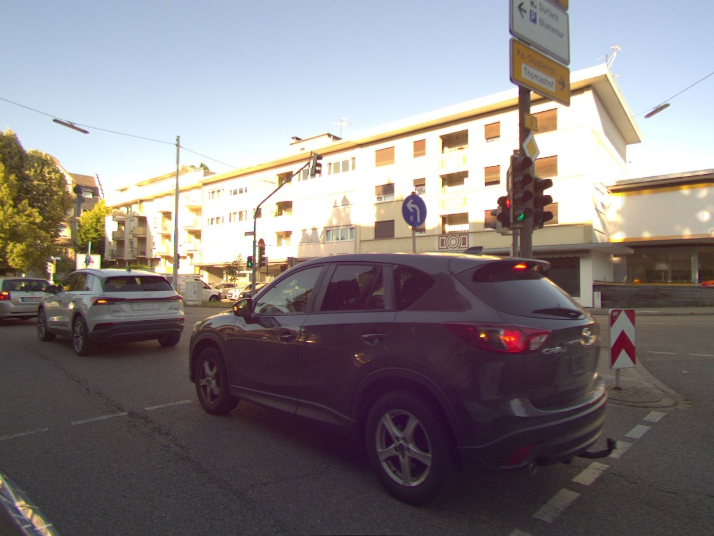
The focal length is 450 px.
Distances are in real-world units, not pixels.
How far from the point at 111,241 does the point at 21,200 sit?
17.3m

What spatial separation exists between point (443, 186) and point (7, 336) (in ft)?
87.3

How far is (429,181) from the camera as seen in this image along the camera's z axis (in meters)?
31.7

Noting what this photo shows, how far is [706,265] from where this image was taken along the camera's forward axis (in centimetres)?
3113

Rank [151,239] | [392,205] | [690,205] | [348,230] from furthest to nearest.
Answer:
1. [151,239]
2. [348,230]
3. [392,205]
4. [690,205]

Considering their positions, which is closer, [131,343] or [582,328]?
[582,328]

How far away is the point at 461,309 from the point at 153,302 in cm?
723

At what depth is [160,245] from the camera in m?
56.0

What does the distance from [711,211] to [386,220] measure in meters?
19.9

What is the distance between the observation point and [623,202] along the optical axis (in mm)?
27637

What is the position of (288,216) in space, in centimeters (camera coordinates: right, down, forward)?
(-662, -485, 4312)

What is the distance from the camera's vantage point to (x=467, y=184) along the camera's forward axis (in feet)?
98.2

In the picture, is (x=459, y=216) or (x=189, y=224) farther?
(x=189, y=224)

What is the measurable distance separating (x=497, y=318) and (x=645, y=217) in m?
29.8

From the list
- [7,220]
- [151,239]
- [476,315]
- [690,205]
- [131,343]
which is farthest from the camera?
[151,239]

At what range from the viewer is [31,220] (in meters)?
42.8

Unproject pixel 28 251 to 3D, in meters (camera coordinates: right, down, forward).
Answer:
(-31.81, -1.52, 43.40)

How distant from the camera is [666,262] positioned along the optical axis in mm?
31767

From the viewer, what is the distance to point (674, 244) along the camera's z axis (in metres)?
25.9

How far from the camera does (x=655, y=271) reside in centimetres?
3192

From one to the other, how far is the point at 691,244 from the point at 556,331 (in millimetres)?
29354

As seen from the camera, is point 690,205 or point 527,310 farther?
point 690,205

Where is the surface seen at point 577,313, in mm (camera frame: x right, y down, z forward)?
(1415, 281, 2847)
